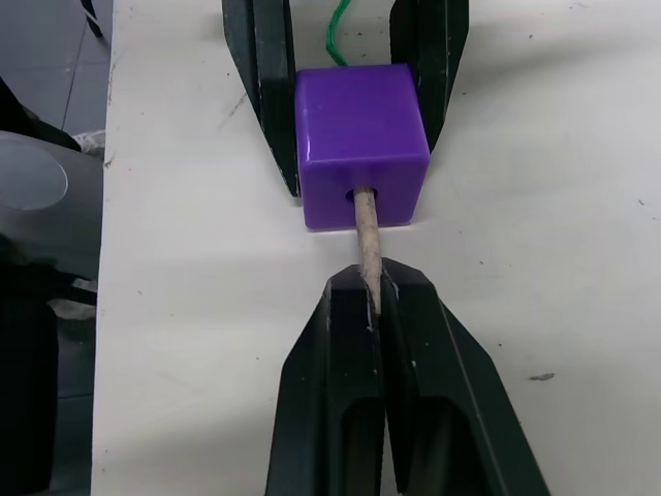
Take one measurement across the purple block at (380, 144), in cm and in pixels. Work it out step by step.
True size ≈ 3.0 cm
Edges: (297, 150), (426, 142)
Size in pixels = √((426 − 297)² + (150 − 142)²) = 129 px
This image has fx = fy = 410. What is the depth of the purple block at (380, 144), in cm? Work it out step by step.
Depth = focal length × true size ÷ size in pixels = 410 × 3.0 ÷ 129 = 9.5 cm
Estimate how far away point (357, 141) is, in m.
0.092
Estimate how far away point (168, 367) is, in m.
0.094
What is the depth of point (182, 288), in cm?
10.3
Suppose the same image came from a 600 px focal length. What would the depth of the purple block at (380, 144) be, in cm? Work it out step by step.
Depth = focal length × true size ÷ size in pixels = 600 × 3.0 ÷ 129 = 14.0 cm
